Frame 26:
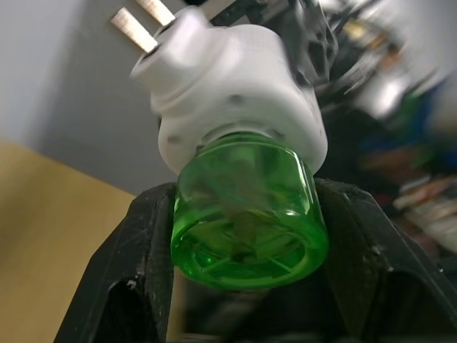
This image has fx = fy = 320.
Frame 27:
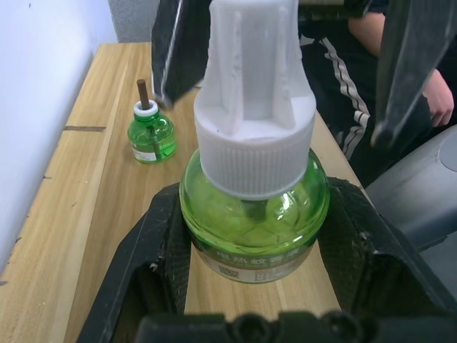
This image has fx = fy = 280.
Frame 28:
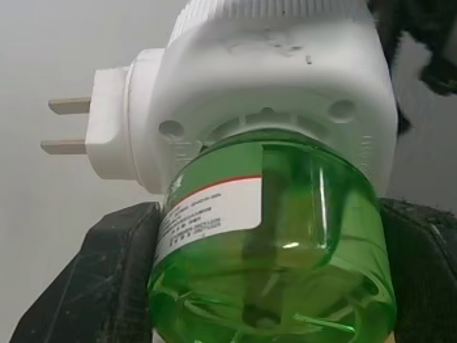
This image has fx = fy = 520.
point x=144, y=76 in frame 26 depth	0.099 metres
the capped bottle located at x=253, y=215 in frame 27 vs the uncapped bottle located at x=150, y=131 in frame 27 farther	the uncapped bottle
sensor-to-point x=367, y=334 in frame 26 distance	0.069 metres
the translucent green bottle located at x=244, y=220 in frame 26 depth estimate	0.079 metres
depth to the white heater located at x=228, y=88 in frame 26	0.094 metres
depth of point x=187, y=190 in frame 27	0.077 metres
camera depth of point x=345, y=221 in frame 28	0.078 metres
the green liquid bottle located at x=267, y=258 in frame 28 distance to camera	0.072 metres
